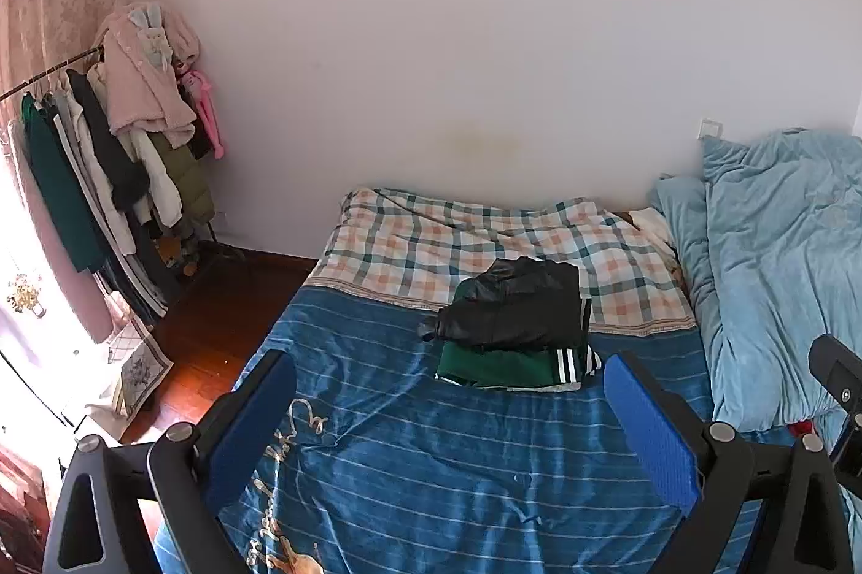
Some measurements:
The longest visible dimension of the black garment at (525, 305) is 30.8 cm.
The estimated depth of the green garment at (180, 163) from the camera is 122.7 cm.
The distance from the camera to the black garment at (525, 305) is 77.5 cm.
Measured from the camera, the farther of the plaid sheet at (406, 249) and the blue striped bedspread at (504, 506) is the plaid sheet.
